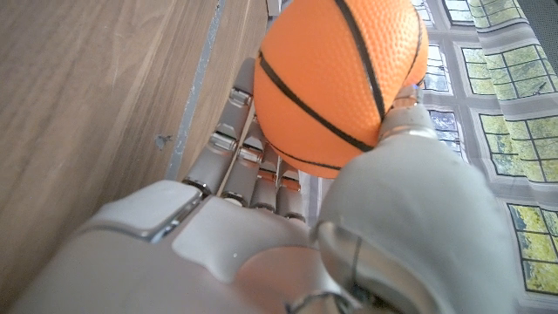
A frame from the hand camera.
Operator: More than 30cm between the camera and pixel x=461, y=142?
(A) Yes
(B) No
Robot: (A) Yes
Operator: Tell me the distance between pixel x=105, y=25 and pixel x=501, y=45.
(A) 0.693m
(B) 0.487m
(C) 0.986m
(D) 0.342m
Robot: (C) 0.986m
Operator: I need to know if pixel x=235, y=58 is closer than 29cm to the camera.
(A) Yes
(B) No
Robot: (B) No
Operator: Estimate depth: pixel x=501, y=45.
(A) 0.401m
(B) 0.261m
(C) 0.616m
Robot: (C) 0.616m
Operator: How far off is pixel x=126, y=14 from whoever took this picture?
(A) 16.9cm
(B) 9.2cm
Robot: (A) 16.9cm
